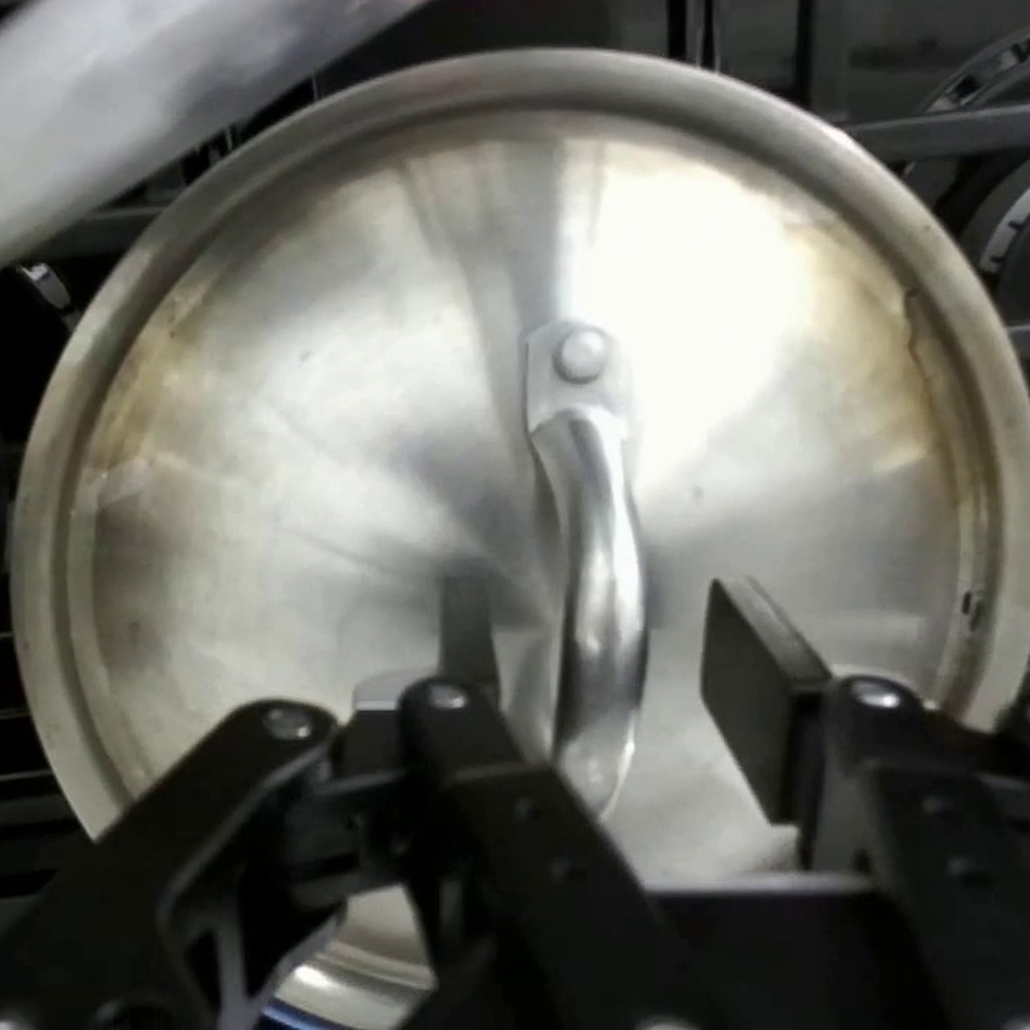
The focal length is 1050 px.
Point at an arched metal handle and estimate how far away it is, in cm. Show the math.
Pixel: (572, 355)
Edges: (572, 324), (609, 805)
Apparent size = sqrt((609 - 572)^2 + (805 - 324)^2) = 482 px
Physical size ≈ 7.8 cm
Distance = focal length * physical size / apparent size = 1050 * 7.8 / 482 = 17.0 cm
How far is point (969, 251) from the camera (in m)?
0.292
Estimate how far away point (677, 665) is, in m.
0.198
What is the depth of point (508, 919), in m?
0.083
